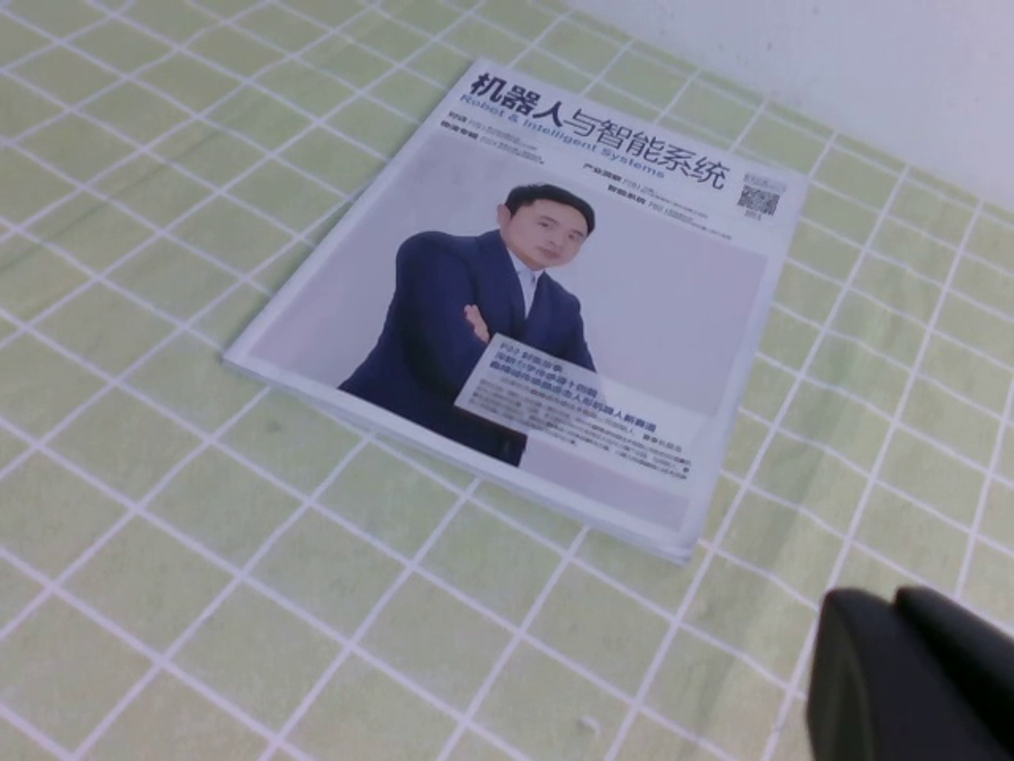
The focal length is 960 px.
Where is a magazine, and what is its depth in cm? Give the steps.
Position in the image: (536, 302)
Edge pixels: (351, 207), (746, 372)
Size in pixels = sqrt((746 - 351)^2 + (372 - 207)^2) = 428 px
Actual size ≈ 21.2 cm
Depth = focal length * actual size / size in pixels = 960 * 21.2 / 428 = 47.6 cm
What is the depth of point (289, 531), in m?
0.369
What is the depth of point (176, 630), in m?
0.339
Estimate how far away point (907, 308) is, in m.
0.515
